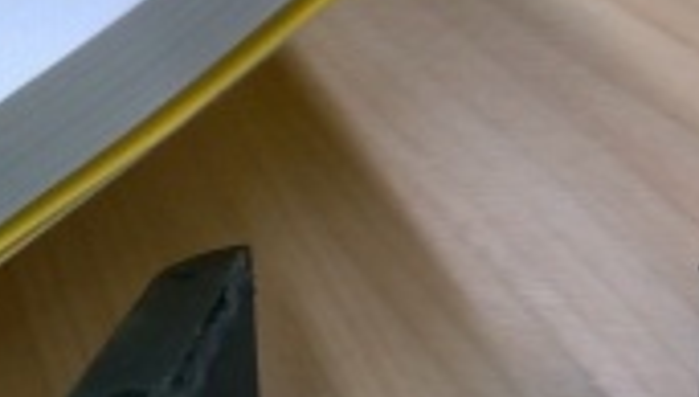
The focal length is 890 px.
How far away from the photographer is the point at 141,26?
0.256 feet

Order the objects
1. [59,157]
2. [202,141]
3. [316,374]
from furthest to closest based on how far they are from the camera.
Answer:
[202,141] > [316,374] > [59,157]

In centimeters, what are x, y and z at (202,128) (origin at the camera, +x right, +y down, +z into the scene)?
(-2.3, -1.1, 14.4)

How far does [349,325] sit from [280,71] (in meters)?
0.05

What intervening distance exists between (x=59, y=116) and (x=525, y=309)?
0.07 metres

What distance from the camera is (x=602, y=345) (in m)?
0.12

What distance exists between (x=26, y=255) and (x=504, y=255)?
69 millimetres

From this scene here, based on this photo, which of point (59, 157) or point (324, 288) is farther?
point (324, 288)

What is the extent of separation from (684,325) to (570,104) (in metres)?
0.04

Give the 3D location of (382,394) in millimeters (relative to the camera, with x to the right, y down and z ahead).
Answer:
(4, 26, 116)

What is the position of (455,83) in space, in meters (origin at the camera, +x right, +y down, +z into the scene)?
(0.018, -0.019, 0.149)

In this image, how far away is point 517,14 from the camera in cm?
15.8

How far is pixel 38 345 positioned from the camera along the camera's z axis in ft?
0.40

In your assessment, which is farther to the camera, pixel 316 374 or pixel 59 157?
pixel 316 374

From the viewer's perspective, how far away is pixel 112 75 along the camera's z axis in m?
0.08

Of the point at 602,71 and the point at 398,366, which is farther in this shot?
the point at 602,71

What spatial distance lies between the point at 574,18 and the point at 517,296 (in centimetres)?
5.8

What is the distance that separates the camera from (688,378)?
0.12 m

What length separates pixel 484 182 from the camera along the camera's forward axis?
0.14m

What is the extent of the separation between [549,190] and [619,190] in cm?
1.1

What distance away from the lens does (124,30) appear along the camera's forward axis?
0.08 meters

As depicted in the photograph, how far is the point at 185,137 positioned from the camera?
0.14m

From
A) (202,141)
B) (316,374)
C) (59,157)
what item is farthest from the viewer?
(202,141)
